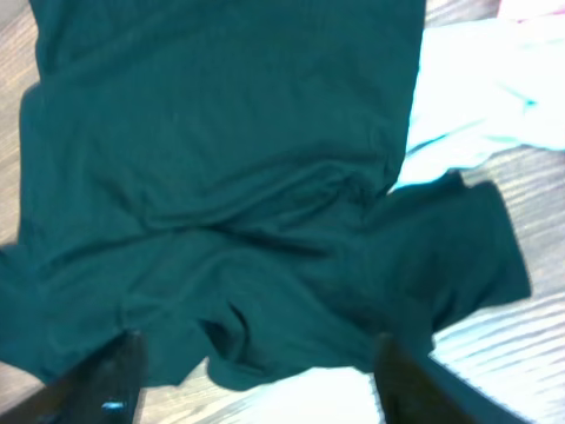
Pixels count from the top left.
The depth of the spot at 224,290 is forty-one centimetres.
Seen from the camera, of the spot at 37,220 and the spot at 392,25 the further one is the spot at 37,220.
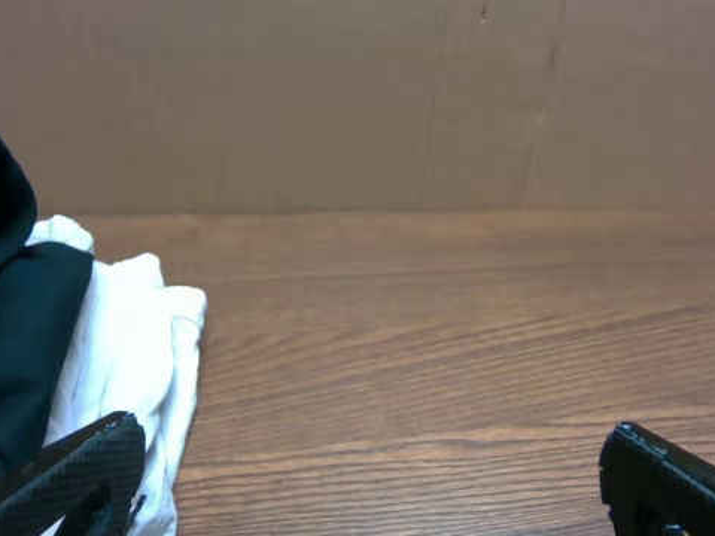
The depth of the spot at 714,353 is forty centimetres.
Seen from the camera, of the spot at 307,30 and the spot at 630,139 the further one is the spot at 630,139.
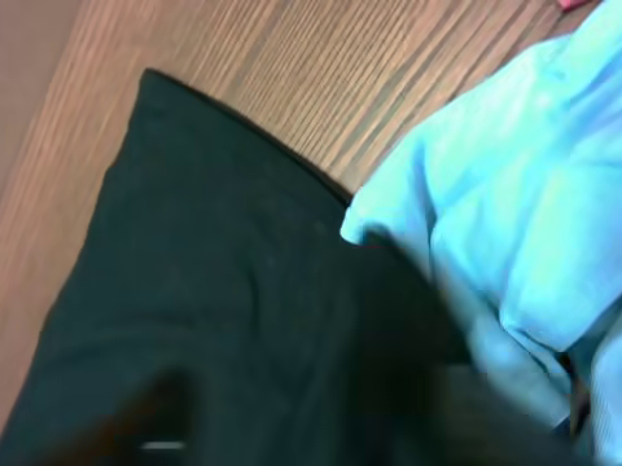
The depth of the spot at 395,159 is nineteen centimetres.
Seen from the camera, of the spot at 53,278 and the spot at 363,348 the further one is the spot at 53,278.
